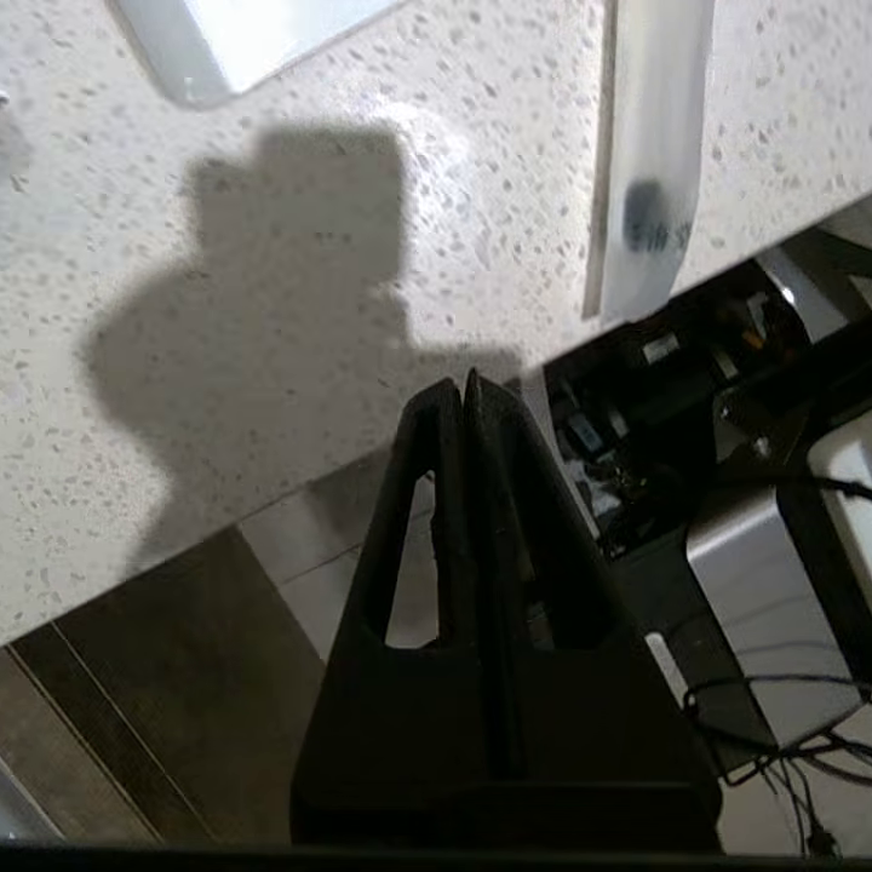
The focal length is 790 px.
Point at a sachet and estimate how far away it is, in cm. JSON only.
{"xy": [649, 159], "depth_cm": 27.1}
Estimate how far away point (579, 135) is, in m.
0.27
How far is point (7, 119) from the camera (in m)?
0.25
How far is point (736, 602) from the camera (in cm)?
39.8
